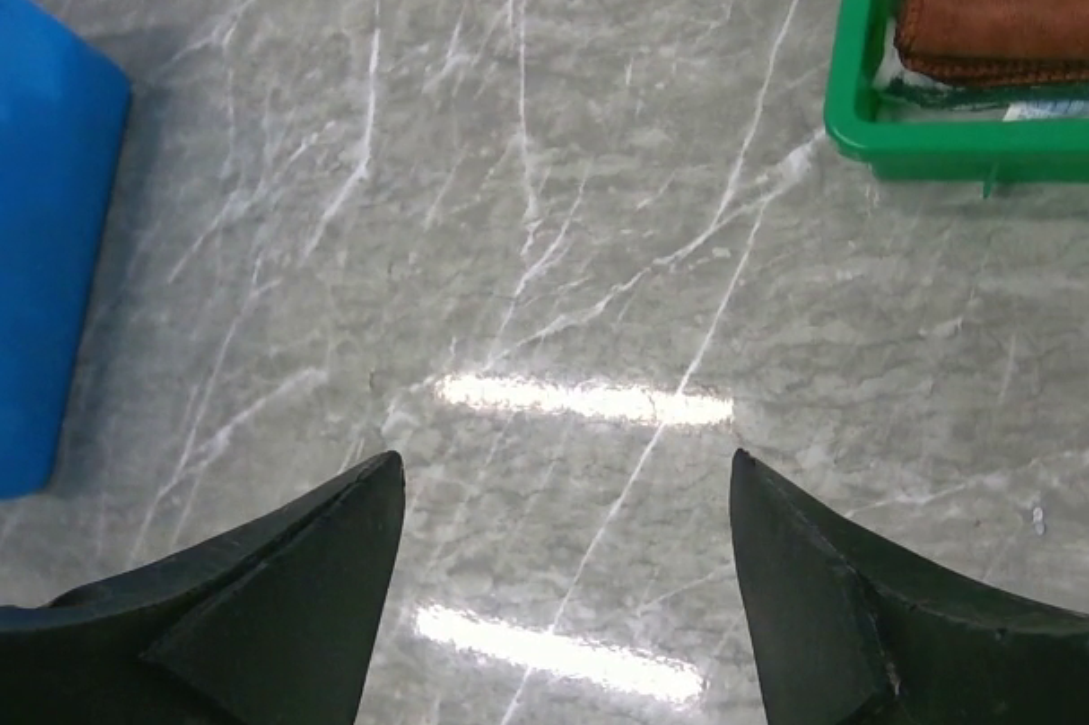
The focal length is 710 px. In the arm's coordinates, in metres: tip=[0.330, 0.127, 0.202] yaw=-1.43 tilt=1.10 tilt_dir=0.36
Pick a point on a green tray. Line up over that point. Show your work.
Green tray: at (1070, 149)
Going straight down, the gripper lands at: (747, 495)
Offset right in the image ≈ 0.126 m
Offset up in the image ≈ 0.113 m
Image right, in the arm's axes = (cos(yaw), sin(yaw)) = (cos(-1.43), sin(-1.43)) = (0.140, -0.990)
Image up, in the arm's axes = (-sin(yaw), cos(yaw)) = (0.990, 0.140)
Move = offset right × image right + offset up × image up = 0.126 × (0.140, -0.990) + 0.113 × (0.990, 0.140) = (0.130, -0.109) m
Goal = tip + move = (0.330, 0.127) + (0.130, -0.109) = (0.460, 0.018) m
Length of the move = √(0.130² + (-0.109)²) = 0.170 m
Lined up already (within 0.02 m)? 0.170 ≥ 0.02, so no
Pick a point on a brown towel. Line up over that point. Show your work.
Brown towel: at (987, 20)
Going straight down, the gripper lands at: (747, 495)
Offset right in the image ≈ 0.107 m
Offset up in the image ≈ 0.170 m
Image right, in the arm's axes = (cos(yaw), sin(yaw)) = (cos(-1.43), sin(-1.43)) = (0.140, -0.990)
Image up, in the arm's axes = (-sin(yaw), cos(yaw)) = (0.990, 0.140)
Move = offset right × image right + offset up × image up = 0.107 × (0.140, -0.990) + 0.170 × (0.990, 0.140) = (0.183, -0.082) m
Goal = tip + move = (0.330, 0.127) + (0.183, -0.082) = (0.513, 0.045) m
Length of the move = √(0.183² + (-0.082)²) = 0.201 m
Lined up already (within 0.02 m)? 0.201 ≥ 0.02, so no
